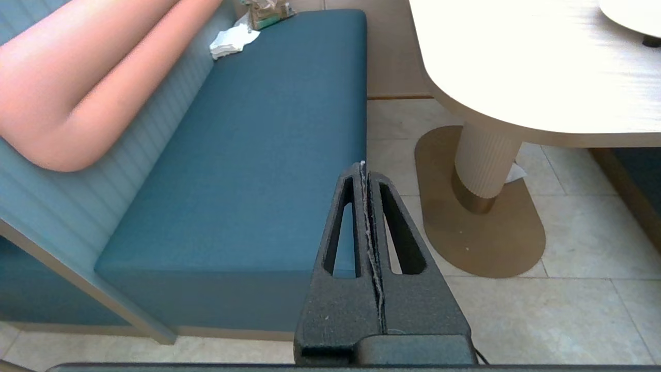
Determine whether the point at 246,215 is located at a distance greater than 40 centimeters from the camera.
yes
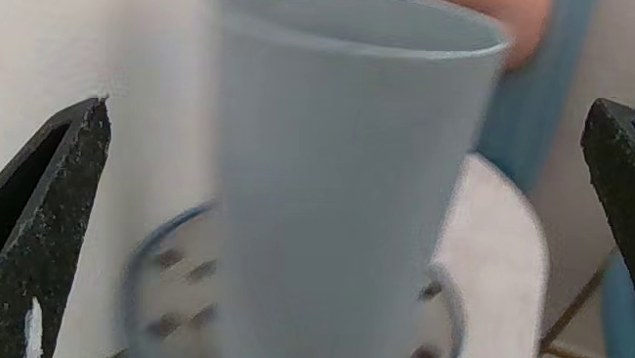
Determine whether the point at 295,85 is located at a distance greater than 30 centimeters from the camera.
no
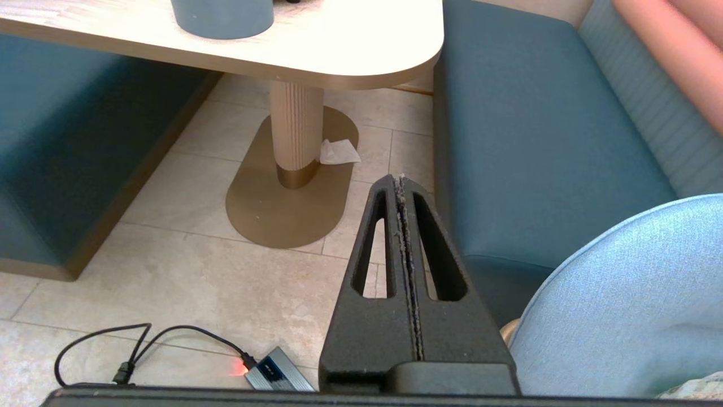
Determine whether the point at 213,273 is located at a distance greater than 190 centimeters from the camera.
no
